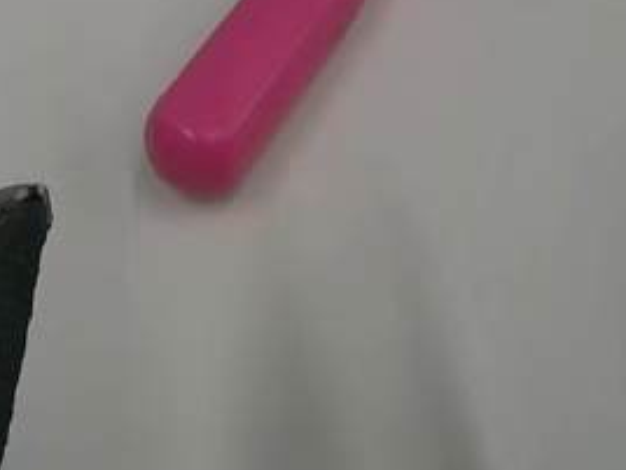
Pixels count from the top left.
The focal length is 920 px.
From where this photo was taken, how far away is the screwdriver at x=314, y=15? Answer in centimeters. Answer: About 18.0 cm.
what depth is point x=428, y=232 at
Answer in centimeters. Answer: 17.4 cm or so.
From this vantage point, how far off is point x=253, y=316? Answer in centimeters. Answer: Roughly 16.9 cm.
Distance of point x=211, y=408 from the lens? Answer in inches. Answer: The camera is 6.3 in from point x=211, y=408.
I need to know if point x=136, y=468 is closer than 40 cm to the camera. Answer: yep
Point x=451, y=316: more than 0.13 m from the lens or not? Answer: yep
